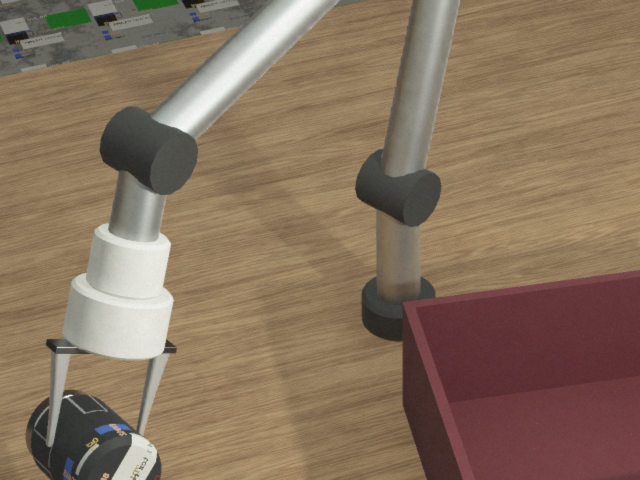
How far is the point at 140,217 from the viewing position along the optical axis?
5.868 feet

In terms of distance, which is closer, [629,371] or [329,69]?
[629,371]

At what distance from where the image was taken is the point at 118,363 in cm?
210.2

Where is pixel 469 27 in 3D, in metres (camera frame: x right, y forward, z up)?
(0.168, 2.546, 0.239)

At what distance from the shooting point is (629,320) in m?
2.024

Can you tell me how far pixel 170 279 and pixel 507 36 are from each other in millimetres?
552

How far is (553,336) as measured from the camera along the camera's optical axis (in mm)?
2019

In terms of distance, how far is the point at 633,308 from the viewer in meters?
2.016

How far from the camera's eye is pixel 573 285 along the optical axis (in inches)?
78.25

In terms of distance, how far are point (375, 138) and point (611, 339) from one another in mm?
446

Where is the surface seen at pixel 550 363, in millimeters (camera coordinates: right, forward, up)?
(207, 2038, -111)

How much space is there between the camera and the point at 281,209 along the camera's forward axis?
2285mm

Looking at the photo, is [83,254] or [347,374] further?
[83,254]

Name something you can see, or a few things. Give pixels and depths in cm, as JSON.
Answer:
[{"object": "jar", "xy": [90, 443], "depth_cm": 180.9}]

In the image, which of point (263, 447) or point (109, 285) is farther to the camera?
point (263, 447)

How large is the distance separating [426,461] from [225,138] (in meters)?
0.554

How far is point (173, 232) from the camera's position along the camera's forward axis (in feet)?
7.410

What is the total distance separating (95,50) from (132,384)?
1.989 m
